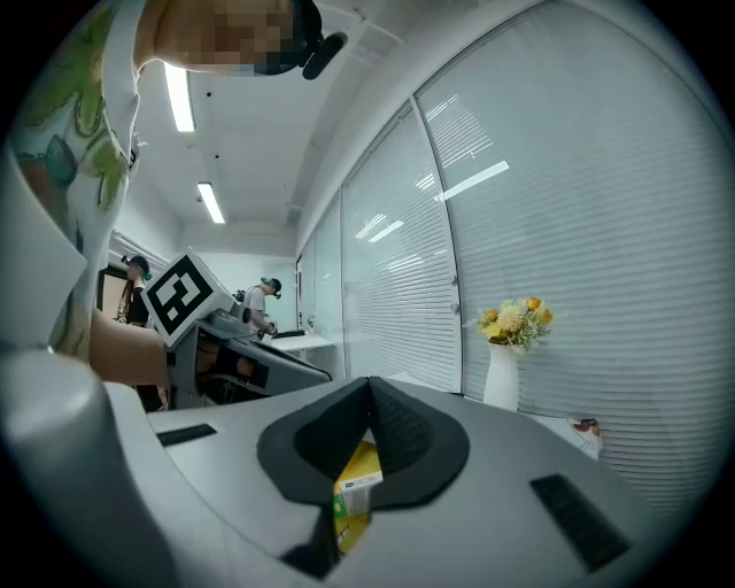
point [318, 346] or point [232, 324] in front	point [232, 324]
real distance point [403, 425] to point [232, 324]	156 mm
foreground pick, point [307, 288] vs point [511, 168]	point [511, 168]
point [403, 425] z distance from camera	70 mm
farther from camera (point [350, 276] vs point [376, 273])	point [350, 276]
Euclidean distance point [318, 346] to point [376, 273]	1164 mm
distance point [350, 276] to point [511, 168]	1232 mm
